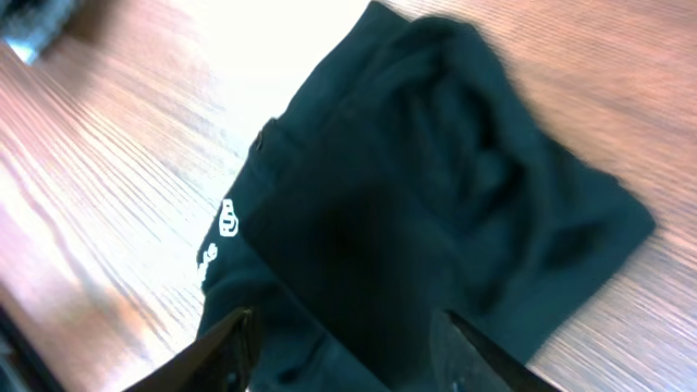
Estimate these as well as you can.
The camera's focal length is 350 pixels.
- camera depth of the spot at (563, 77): 188 mm
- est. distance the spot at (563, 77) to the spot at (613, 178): 58 mm
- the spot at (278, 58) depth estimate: 256 mm
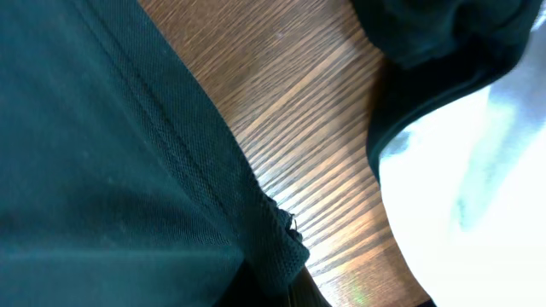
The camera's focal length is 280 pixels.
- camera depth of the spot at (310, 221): 203 mm
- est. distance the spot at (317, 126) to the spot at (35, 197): 196 mm
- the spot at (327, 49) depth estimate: 152 mm
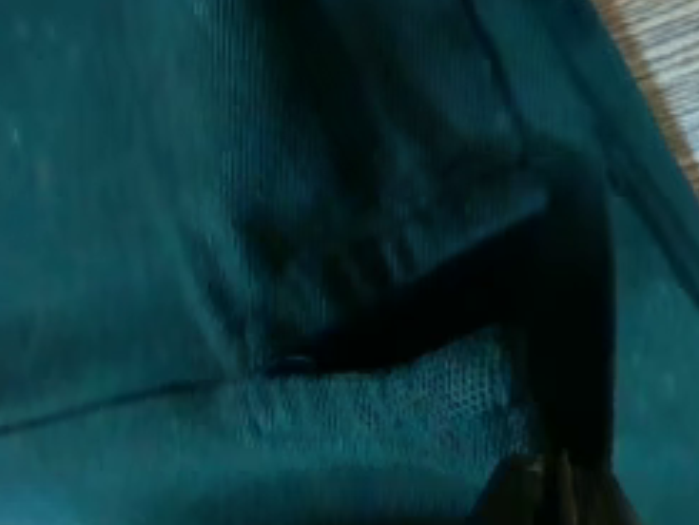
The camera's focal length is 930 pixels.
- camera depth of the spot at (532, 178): 160 mm
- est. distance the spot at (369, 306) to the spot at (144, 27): 70 mm
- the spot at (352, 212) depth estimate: 182 mm
